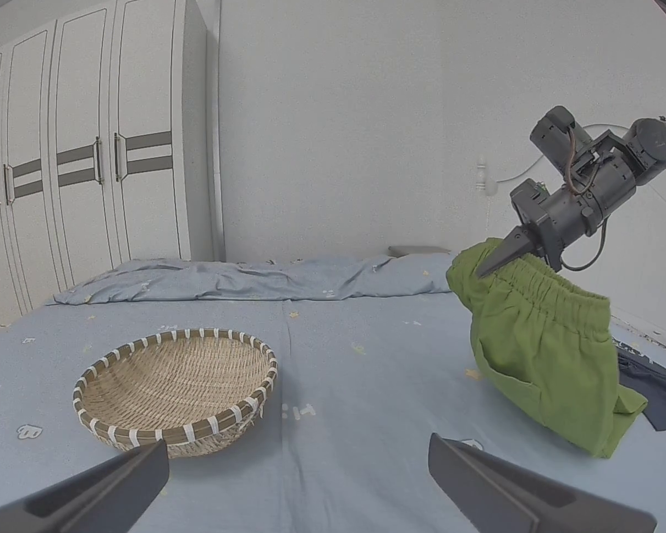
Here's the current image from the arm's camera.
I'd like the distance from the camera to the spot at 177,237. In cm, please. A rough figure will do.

129 cm

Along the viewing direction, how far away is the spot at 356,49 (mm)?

1716 mm

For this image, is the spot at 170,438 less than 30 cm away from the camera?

yes

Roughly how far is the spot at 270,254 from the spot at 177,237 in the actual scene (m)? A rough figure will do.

0.69 m

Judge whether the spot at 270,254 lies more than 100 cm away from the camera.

yes

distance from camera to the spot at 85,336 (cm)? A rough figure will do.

54 cm

